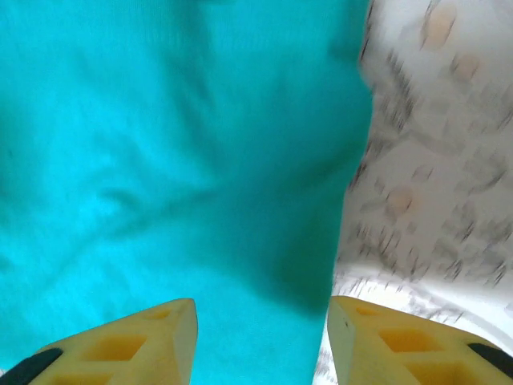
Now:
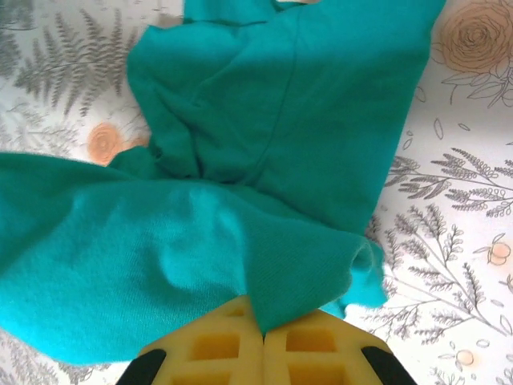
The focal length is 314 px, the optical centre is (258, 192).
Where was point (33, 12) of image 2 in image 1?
out of view
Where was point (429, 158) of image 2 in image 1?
out of view
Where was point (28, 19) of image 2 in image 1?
out of view
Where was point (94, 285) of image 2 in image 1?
out of view
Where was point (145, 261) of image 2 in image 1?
out of view
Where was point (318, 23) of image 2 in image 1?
out of view
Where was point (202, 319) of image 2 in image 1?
on the gripper
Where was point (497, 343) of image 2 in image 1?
[442, 169]
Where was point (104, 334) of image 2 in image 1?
out of view
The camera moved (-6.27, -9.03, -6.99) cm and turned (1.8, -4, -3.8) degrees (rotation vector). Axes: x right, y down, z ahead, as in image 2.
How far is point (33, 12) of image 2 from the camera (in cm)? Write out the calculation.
In image 1: out of view, so can't triangulate
Estimated depth ≈ 30.8 cm
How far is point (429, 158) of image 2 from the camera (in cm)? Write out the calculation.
In image 1: out of view, so can't triangulate
Estimated depth ≈ 19.4 cm
